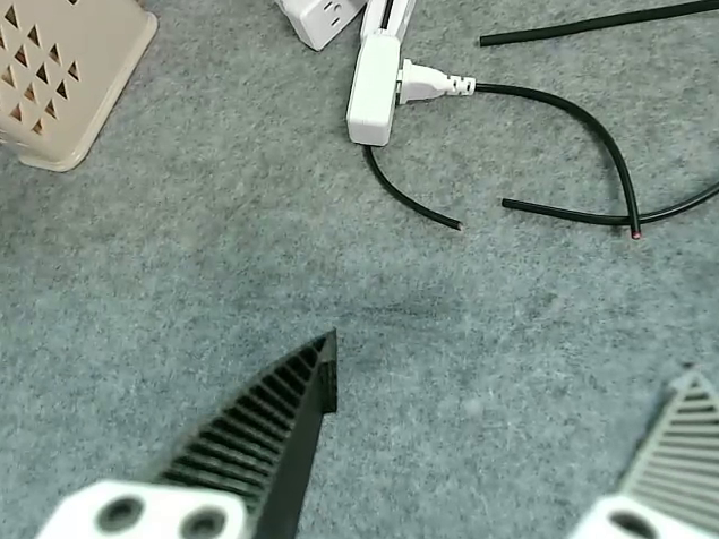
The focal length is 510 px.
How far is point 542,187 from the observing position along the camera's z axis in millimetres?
234

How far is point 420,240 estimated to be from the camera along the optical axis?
0.800 ft

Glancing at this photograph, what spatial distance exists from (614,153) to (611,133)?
1.6cm

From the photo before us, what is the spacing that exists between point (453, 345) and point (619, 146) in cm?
11.6

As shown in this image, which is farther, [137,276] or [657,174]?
[137,276]

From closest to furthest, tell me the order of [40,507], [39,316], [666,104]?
[666,104]
[40,507]
[39,316]

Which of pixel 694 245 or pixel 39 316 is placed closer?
pixel 694 245

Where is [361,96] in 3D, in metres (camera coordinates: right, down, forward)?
(0.001, -0.083, 0.247)

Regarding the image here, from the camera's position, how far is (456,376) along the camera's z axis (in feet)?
0.700

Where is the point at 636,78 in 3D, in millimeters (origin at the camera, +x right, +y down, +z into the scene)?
(130, -89, 240)

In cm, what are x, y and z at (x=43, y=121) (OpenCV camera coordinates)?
(-20.2, -9.4, 32.8)

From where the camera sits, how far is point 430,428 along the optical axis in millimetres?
209

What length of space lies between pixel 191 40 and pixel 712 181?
333 millimetres

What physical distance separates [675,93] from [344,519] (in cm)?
23.4

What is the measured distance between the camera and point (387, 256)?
0.246 metres

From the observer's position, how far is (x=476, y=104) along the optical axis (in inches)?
10.40

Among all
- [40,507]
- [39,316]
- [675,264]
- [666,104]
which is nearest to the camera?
[675,264]

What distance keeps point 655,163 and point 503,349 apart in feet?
0.341

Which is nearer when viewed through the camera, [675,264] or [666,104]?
[675,264]

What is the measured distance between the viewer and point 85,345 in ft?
0.941

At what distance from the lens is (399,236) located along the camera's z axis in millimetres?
248

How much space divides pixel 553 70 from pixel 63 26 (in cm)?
29.9

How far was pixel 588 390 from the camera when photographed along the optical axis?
0.640 ft
